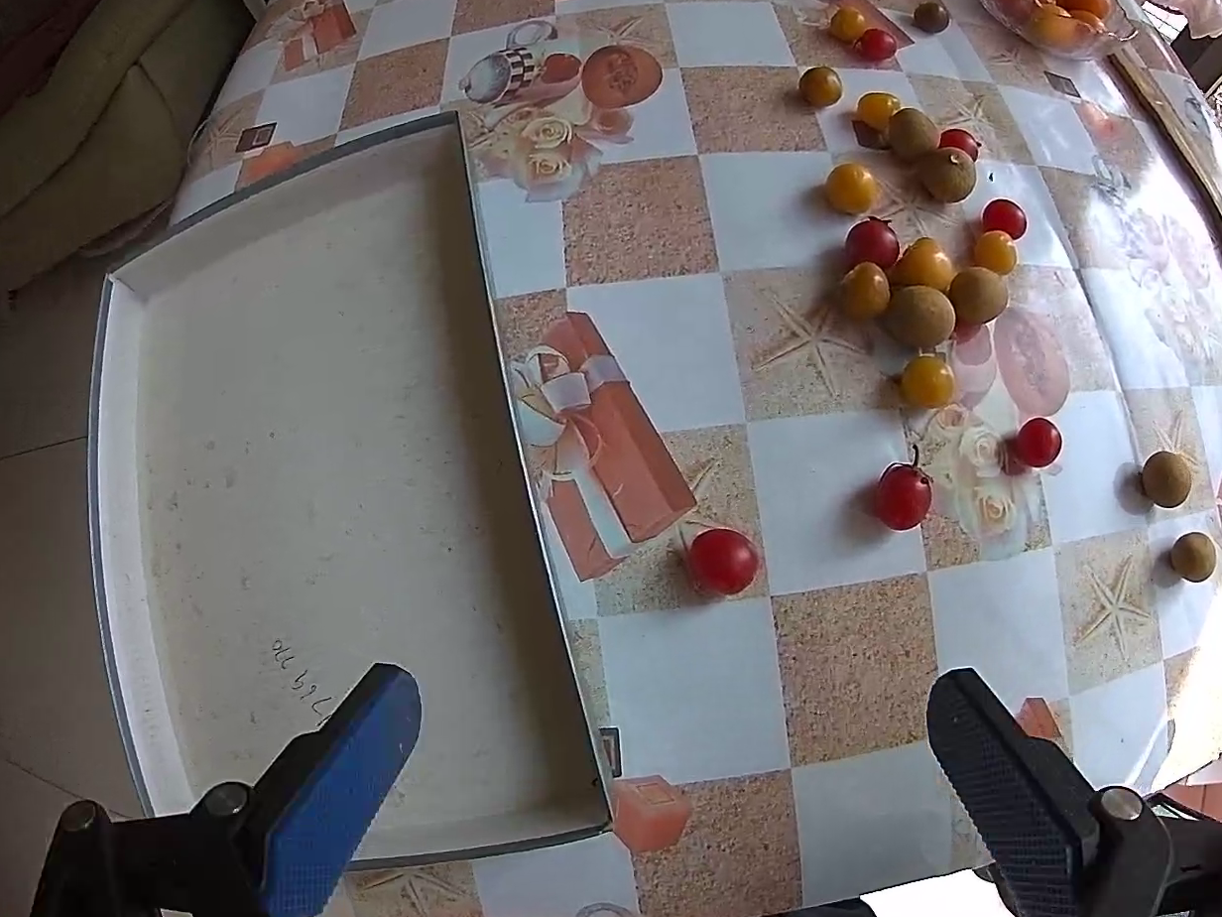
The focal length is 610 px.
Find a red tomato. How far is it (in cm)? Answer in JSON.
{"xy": [722, 562], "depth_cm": 20.8}
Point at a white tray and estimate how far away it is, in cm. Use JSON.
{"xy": [314, 499], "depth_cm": 21.8}
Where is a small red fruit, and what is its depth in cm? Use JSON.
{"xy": [904, 490], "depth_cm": 21.0}
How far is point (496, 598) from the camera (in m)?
0.216
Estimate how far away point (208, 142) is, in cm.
25.5
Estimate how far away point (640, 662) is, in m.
0.218
